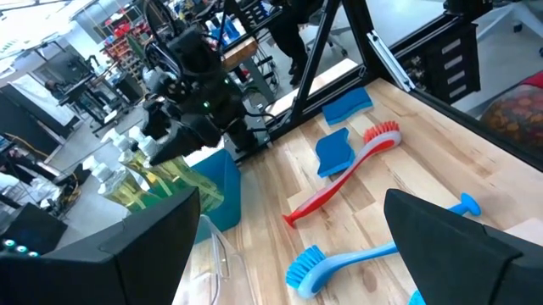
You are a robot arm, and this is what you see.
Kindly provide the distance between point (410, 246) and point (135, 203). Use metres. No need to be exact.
0.57 m
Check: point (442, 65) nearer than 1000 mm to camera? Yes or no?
Yes
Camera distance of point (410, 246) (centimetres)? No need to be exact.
9 cm
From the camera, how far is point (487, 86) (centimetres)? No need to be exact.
161 cm
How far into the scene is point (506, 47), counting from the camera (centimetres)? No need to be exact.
178 cm
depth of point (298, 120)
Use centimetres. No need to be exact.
70 cm
